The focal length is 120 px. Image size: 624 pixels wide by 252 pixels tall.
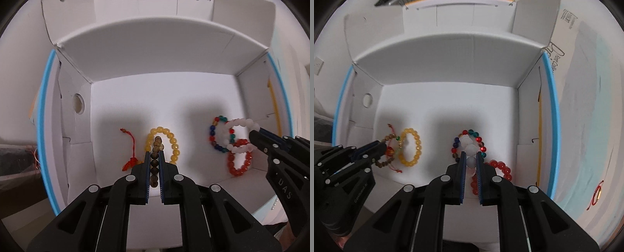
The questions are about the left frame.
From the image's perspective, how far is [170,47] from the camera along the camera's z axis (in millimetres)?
139

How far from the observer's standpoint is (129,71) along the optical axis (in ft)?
0.62

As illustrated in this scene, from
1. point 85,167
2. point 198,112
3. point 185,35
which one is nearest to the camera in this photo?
point 185,35

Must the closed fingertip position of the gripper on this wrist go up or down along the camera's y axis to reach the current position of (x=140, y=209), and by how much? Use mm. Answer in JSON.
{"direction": "down", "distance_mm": 89}

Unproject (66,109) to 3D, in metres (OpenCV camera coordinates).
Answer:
(-0.115, -0.024, 0.125)

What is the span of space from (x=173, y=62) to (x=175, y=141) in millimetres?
132

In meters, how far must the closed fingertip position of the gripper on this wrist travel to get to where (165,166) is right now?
0.04

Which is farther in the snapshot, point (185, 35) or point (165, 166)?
point (185, 35)

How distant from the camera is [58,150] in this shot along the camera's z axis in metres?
0.10

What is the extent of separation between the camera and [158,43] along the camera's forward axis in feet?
0.43

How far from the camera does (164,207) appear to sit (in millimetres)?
148

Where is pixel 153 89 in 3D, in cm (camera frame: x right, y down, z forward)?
(-0.1, -6.6, 20.2)

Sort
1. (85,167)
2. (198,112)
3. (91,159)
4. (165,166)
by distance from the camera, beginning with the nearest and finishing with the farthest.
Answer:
1. (165,166)
2. (85,167)
3. (91,159)
4. (198,112)

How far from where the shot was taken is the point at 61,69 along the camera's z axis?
104 mm

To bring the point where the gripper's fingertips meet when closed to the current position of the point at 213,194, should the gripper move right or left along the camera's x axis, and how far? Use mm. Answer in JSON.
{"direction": "right", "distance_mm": 35}

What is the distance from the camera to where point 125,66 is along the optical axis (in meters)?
0.17

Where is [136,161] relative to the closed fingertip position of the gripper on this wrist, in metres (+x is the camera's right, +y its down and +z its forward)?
(-0.027, 0.018, 0.050)

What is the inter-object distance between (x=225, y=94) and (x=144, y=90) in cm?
16.5

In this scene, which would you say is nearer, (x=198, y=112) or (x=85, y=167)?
(x=85, y=167)

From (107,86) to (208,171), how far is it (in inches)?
9.57

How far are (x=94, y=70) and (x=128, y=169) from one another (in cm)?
17.5

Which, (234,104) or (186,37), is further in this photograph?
(234,104)

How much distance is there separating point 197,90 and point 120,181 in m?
0.20

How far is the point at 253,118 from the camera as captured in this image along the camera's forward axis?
0.19 m

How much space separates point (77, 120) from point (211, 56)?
0.24 m

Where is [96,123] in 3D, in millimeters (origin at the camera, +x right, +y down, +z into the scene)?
(-101, -7, 193)

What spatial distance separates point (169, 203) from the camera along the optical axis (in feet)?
0.20
